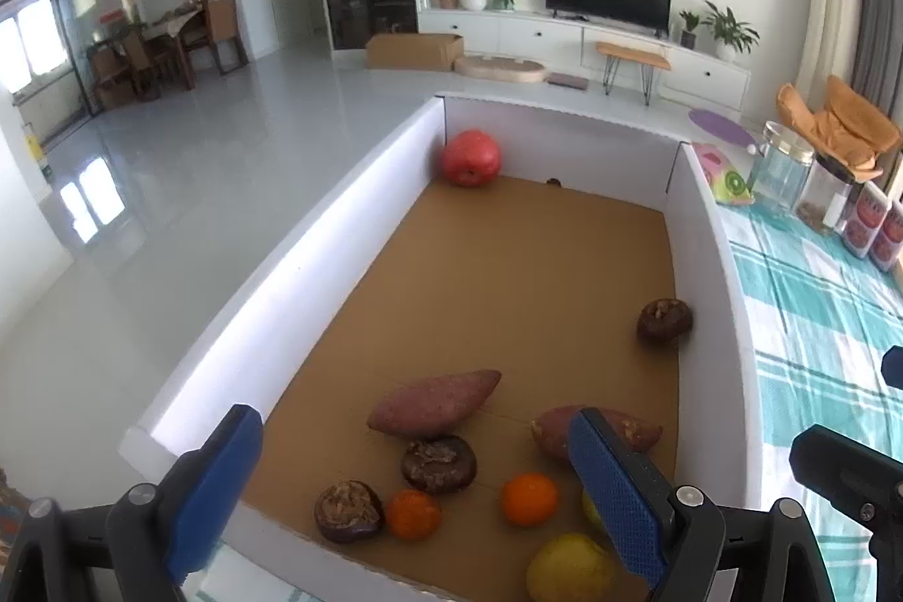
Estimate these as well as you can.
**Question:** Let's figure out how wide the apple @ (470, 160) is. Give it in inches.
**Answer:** about 2.7 inches

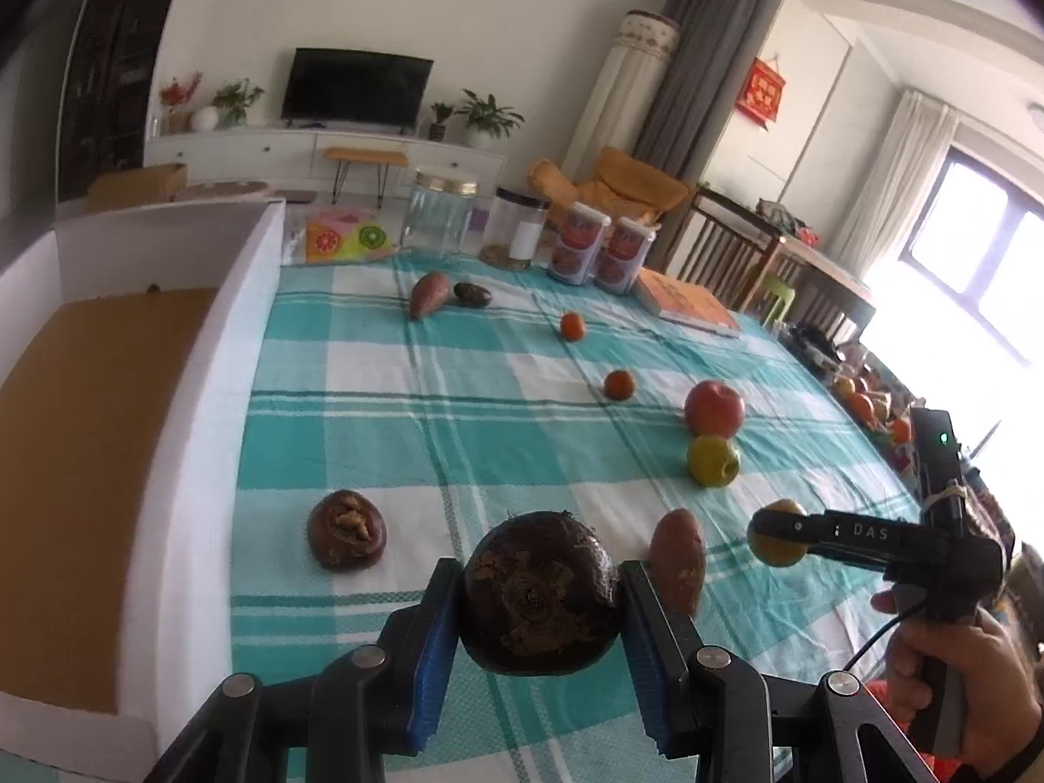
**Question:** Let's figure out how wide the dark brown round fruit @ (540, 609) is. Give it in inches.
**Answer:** about 1.4 inches

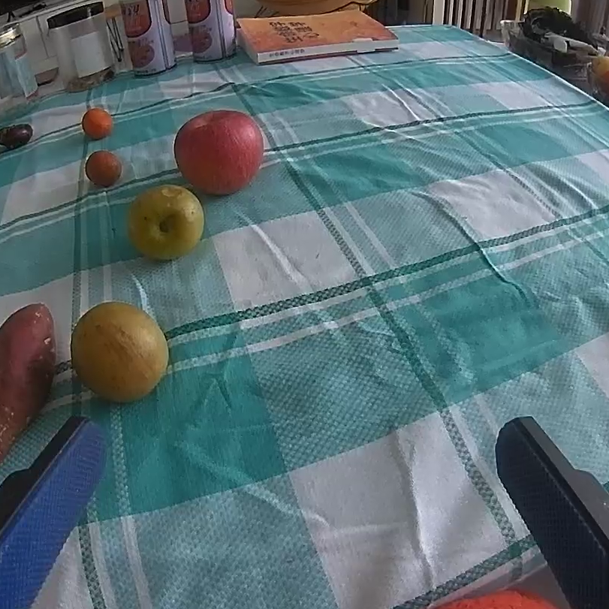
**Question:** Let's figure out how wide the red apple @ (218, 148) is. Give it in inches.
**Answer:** about 2.6 inches

